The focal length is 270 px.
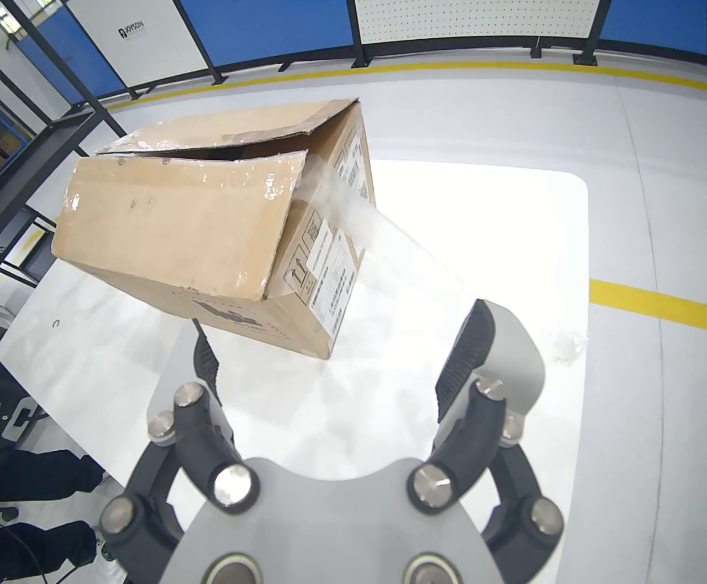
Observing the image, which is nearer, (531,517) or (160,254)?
(531,517)

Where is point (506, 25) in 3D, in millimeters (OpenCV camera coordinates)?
(1012, -1700, 1483)

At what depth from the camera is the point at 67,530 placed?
75.6 cm

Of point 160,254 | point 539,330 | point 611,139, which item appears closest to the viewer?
point 160,254

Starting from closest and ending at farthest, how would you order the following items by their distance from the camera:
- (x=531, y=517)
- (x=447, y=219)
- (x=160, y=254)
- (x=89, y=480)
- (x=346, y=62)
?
(x=531, y=517)
(x=160, y=254)
(x=447, y=219)
(x=89, y=480)
(x=346, y=62)

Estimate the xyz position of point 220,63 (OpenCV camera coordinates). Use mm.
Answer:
(-1061, -1954, 2096)

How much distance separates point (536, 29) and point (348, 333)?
237.1 cm

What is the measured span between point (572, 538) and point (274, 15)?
2.95 meters

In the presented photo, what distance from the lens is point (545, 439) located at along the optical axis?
244 millimetres

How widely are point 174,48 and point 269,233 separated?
313.4 cm

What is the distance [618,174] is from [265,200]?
163.1cm

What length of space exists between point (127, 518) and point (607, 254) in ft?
4.45

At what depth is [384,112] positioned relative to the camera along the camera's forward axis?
1.64 metres

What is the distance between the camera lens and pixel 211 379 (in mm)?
93

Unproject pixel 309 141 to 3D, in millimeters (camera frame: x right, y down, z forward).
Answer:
(-36, -150, 256)

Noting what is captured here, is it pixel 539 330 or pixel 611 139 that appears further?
pixel 611 139

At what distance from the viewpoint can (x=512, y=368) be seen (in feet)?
0.25

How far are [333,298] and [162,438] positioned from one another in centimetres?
23.8

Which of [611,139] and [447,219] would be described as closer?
[447,219]

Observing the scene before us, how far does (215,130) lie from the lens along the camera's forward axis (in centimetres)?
26.4

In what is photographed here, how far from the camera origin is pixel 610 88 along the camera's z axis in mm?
1352

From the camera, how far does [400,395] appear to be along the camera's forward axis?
29.0cm

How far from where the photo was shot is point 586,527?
1.944 ft
